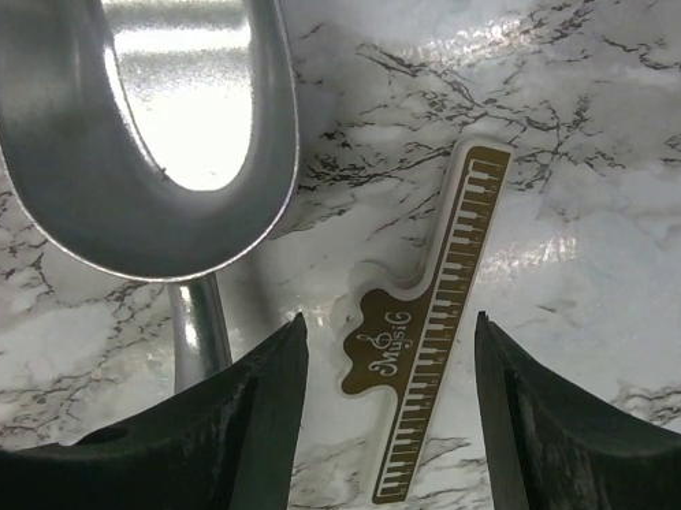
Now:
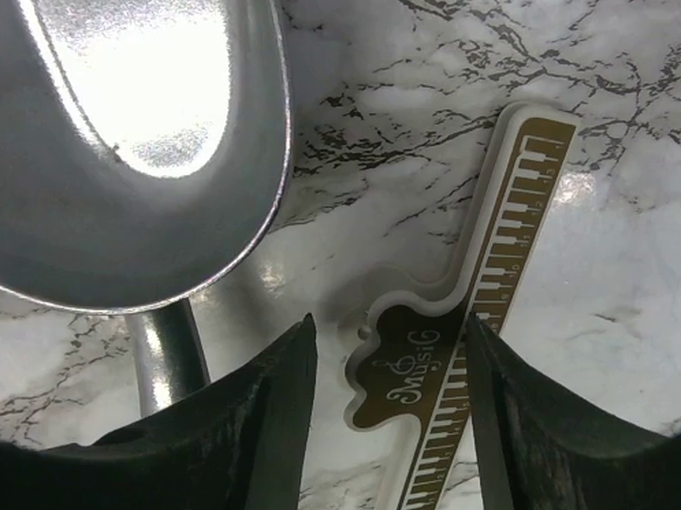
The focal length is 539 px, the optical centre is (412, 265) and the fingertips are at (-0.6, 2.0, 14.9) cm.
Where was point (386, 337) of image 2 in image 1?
[368, 315]
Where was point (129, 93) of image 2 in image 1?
[177, 129]
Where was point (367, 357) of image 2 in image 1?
[352, 331]
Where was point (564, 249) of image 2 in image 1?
[509, 251]
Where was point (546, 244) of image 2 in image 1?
[494, 246]
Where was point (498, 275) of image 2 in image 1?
[456, 269]
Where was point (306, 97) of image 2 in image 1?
[309, 133]
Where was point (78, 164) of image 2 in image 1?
[137, 180]
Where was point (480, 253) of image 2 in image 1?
[441, 250]
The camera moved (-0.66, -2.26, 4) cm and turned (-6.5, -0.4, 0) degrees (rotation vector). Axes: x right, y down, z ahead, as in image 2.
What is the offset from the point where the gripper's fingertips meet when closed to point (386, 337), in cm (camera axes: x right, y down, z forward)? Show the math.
Match in image 1: (368, 315)
Lens distortion: small
Corrected for the turn = (368, 315) rotated by (6.5, 0.4, 0) degrees = (372, 254)
Shift in y = 254 − 337 = -83 px
Pixels from centre = 254 − 265 = -11 px
Depth = (focal length × move down − pixels from centre × move ahead) ÷ shift = (539 × (-2.26) − (-11) × 4) ÷ (-83) = (-1218.14 − (-44)) ÷ (-83) = -1174.14 ÷ (-83) = 14.1 cm
Right of the camera = (x − centre x) × depth ÷ focal length = (386 − 412) × 14.1 ÷ 539 = -0.7 cm
Down from the camera = (y − centre y) × depth ÷ focal length = (337 − 265) × 14.1 ÷ 539 = 1.9 cm
Offset = (right, down, depth) − fingertips = (-0.7, 1.9, 14.1) − (-0.6, 2.0, 14.9) = (-0.1, -0.1, -0.8) cm
Would closing now pinch that exact spot? yes
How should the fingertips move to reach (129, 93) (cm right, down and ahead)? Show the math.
Match in image 1: (177, 129)
Lens distortion: small
Corrected for the turn = (177, 129) rotated by (6.5, 0.4, 0) degrees = (173, 62)
Shift in x = 173 − 129 = 44 px
Pixels from centre = 173 − 412 = -239 px
Depth = (focal length × move right − pixels from centre × move ahead) ÷ shift = (539 × (-0.66) − (-239) × 4) ÷ 44 = (-355.74 − (-956)) ÷ 44 = 600.26 ÷ 44 = 13.6 cm
Right of the camera = (x − centre x) × depth ÷ focal length = (129 − 412) × 13.6 ÷ 539 = -7.1 cm
Down from the camera = (y − centre y) × depth ÷ focal length = (93 − 265) × 13.6 ÷ 539 = -4.3 cm
Offset = (right, down, depth) − fingertips = (-7.1, -4.3, 13.6) − (-0.6, 2.0, 14.9) = (-6.5, -6.3, -1.3) cm
Would closing now pinch that exact spot? no
